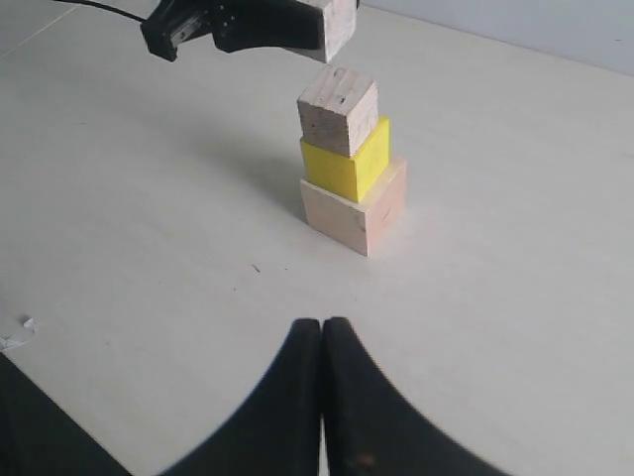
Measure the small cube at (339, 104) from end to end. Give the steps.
Actual size: about 6.9 cm
Endpoints: (325, 149), (351, 70)
Size in pixels = sqrt((351 - 325)^2 + (149 - 70)^2) = 83 px
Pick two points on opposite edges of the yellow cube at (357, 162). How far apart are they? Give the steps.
Actual size: about 8.5 cm
Endpoints: (306, 177), (390, 154)
Size in pixels = sqrt((390 - 306)^2 + (177 - 154)^2) = 87 px
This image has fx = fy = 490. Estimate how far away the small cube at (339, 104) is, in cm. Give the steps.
Distance = focal length * actual size / size in pixels = 490 * 6.9 / 83 = 40.7 cm
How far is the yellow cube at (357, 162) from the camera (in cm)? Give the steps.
Distance = focal length * actual size / size in pixels = 490 * 8.5 / 87 = 47.9 cm
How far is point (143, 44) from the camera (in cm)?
80.7
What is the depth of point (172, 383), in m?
0.47
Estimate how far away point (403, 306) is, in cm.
48.3
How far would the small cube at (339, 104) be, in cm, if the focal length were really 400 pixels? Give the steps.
Distance = focal length * actual size / size in pixels = 400 * 6.9 / 83 = 33.3 cm
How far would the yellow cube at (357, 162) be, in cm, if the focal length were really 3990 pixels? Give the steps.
Distance = focal length * actual size / size in pixels = 3990 * 8.5 / 87 = 389.8 cm
